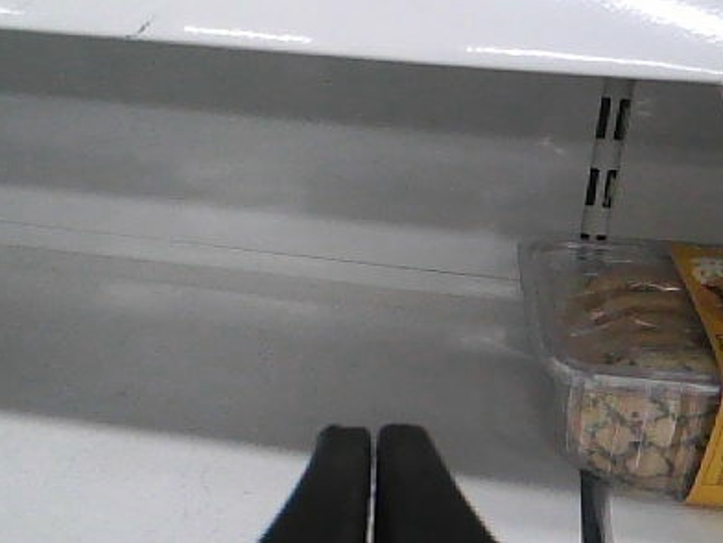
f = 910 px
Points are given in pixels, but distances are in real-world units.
**Question:** Distance, the point at (72, 525) to the point at (351, 340)?
**Answer:** About 0.224 m apart.

**Question:** Is the point at (408, 266) or is the point at (653, 109) the farther one from the camera?
**Answer:** The point at (408, 266), I'd say.

**Question:** Camera-to-point at (106, 325) range?
**Answer:** About 0.636 m.

**Question:** Is the camera more than 0.3 m away from the point at (351, 340)? (yes/no)
**Answer:** Yes

